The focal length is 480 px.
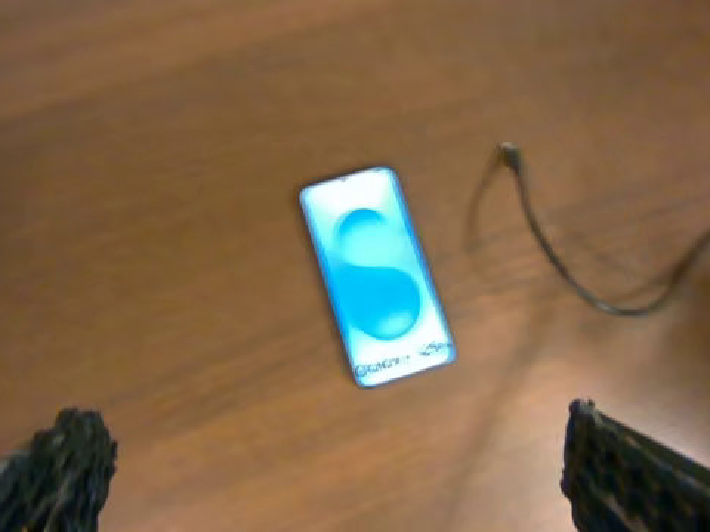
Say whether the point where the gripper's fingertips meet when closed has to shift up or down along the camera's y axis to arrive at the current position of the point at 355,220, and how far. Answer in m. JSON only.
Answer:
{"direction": "up", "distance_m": 0.068}

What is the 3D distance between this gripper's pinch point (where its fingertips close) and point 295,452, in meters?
0.269

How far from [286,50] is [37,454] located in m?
0.392

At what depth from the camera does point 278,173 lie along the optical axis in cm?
38.1

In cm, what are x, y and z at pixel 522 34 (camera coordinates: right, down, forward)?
(14.7, -20.4, 42.4)

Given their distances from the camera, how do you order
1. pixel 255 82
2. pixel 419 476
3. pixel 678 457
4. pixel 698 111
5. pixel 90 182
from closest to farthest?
pixel 678 457
pixel 419 476
pixel 90 182
pixel 255 82
pixel 698 111

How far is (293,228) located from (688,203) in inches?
12.91

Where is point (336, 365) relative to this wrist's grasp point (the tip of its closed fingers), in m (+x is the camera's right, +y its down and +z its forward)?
(-0.010, 0.040, 0.261)

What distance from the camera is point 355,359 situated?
13.78 inches

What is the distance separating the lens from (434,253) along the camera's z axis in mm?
378

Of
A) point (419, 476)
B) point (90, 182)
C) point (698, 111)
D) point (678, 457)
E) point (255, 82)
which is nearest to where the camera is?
point (678, 457)

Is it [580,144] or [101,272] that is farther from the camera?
[580,144]

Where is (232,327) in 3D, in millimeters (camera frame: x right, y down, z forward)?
(-91, 46, 355)

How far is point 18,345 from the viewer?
34.0 centimetres

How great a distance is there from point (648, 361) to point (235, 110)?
0.382 m

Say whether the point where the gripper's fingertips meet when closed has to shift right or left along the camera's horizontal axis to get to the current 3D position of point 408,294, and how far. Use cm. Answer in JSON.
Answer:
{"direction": "right", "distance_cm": 4.4}

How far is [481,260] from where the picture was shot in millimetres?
380

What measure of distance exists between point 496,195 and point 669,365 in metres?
0.187

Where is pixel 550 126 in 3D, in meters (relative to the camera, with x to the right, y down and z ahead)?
(0.165, -0.118, 0.409)

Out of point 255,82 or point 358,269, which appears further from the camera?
point 255,82

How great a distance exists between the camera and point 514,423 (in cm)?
35.8

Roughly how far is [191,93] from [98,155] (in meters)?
0.089

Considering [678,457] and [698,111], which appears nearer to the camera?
[678,457]

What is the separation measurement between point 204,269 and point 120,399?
4.36 inches

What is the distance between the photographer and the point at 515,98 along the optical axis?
41.1 centimetres

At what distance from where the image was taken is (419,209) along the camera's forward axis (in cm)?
38.5

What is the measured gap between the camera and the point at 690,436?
0.367m
